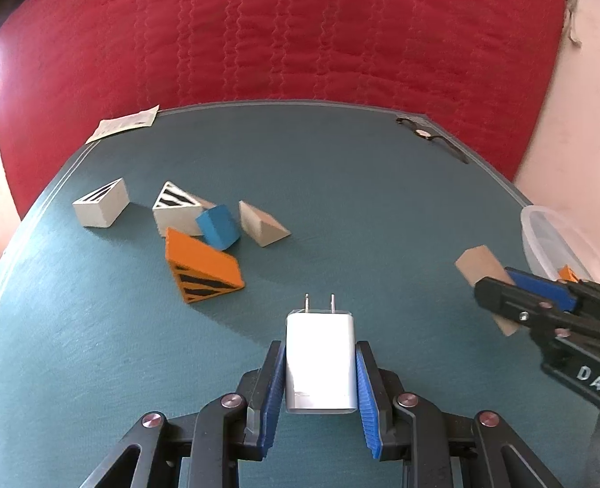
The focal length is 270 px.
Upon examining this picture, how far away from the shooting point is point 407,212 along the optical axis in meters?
0.262

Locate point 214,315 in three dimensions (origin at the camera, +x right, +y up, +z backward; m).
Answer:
(-0.054, -0.044, -0.162)

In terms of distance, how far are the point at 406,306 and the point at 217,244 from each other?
0.140 meters

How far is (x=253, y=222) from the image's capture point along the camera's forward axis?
20.1cm

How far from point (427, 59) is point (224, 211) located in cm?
64.5

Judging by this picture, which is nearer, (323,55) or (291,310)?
(291,310)

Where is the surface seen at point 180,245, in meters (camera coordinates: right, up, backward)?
(-0.072, 0.000, -0.154)

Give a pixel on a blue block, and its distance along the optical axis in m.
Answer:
(217, 227), 0.187 m

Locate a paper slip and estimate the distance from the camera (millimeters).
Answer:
(124, 123), 422 millimeters

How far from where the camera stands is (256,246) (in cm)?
20.9

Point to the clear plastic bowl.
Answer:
(543,227)

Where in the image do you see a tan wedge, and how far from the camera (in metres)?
(261, 229), 0.197 metres

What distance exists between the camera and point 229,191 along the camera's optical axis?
264 mm

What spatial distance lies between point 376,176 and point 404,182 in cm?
3.5

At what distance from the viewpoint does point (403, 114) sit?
22.58 inches

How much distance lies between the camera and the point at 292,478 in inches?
3.76

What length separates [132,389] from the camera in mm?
120

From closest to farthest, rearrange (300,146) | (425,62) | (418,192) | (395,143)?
(418,192) < (300,146) < (395,143) < (425,62)

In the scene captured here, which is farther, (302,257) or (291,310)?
(302,257)

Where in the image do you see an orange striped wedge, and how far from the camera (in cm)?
(202,267), 15.7 cm

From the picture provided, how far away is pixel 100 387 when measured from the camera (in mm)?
116

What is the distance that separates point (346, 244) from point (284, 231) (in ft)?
0.165

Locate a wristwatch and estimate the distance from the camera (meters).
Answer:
(423, 134), 0.456 meters
